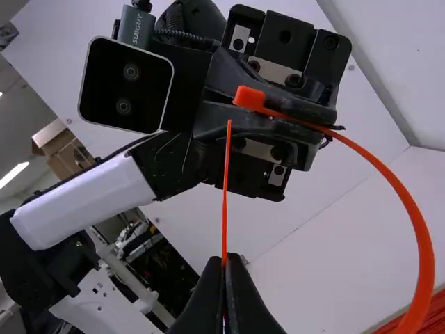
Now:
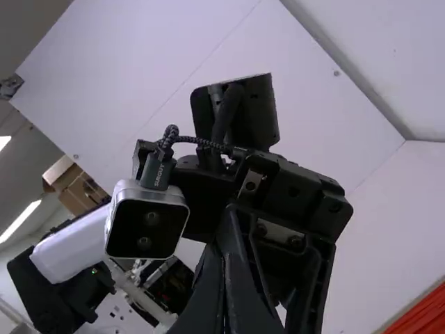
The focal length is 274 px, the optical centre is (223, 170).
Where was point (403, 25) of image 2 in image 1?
[432, 23]
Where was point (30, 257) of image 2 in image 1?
[10, 220]
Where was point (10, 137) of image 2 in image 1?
[1, 93]
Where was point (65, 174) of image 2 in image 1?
[56, 138]
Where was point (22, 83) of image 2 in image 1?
[17, 34]
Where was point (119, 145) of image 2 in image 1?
hidden
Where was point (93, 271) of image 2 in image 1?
[78, 244]
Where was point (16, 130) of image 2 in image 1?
[8, 86]
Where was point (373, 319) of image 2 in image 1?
[357, 321]
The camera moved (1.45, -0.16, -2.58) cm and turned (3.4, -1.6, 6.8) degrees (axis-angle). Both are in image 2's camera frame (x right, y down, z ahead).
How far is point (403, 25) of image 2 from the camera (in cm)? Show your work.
Same point in image 1: (432, 23)
Lens distortion: small
Corrected for the turn = (432, 23) rotated by (-3.4, 1.6, -6.8) degrees = (419, 17)
Disparity in x = 419 − 403 = 16 px
Pixels from centre = 419 − 223 = 196 px
Depth = (focal length × move right − pixels from centre × move ahead) ÷ disparity = (274 × 1.45 − 196 × (-2.58)) ÷ 16 = (397.3 − (-505.68)) ÷ 16 = 902.98 ÷ 16 = 56.4 cm
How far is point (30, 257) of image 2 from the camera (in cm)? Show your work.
Same point in image 1: (10, 220)
Lens distortion: small
Corrected for the turn = (10, 220) rotated by (-3.4, 1.6, -6.8) degrees = (27, 260)
Disparity in x = 27 − 30 = -3 px, too small to triangulate
Estimated depth ≈ 33.0 cm
